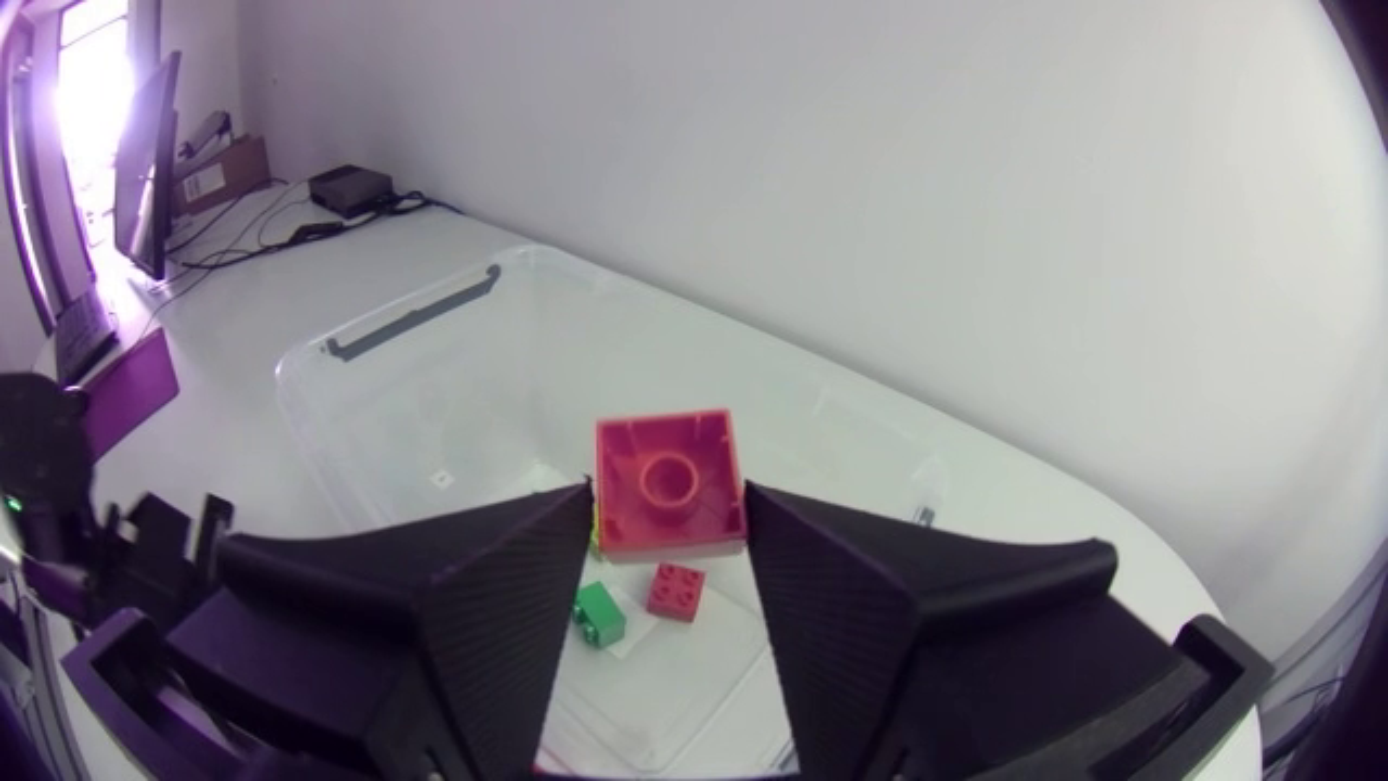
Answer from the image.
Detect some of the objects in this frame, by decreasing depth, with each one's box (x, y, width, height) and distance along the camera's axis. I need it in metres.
- black box: [308, 165, 85, 54], 0.758 m
- clear plastic bin: [278, 245, 668, 532], 0.323 m
- green toy brick: [573, 581, 54, 68], 0.258 m

